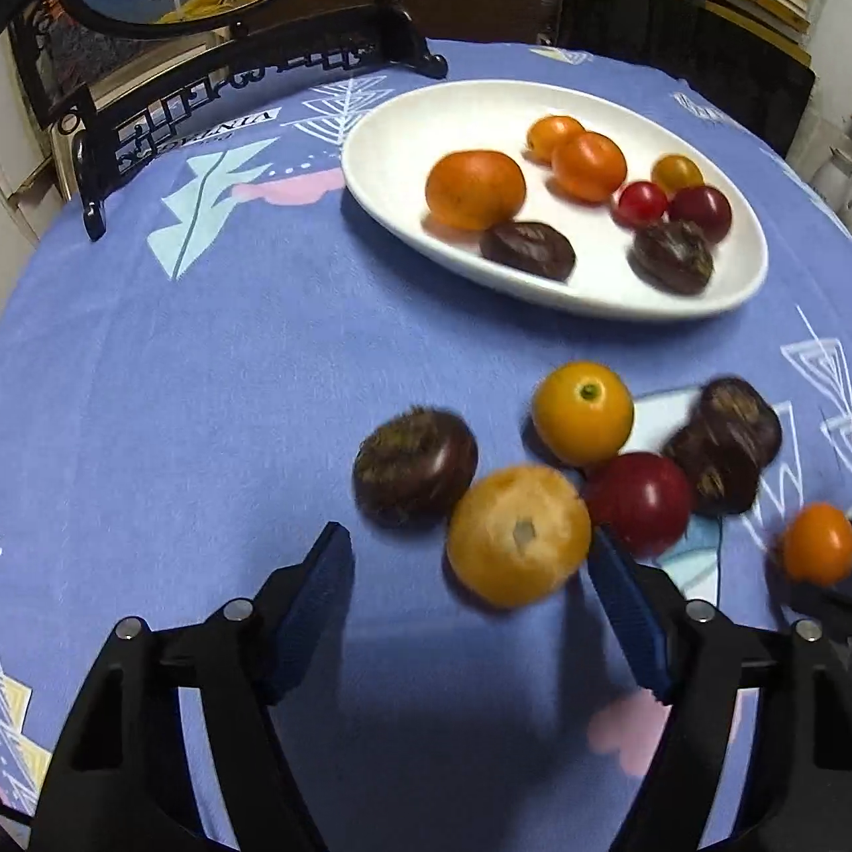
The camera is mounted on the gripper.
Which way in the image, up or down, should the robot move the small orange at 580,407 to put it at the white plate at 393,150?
Up.
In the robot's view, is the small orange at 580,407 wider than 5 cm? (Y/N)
N.
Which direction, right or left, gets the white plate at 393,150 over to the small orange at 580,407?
Right.
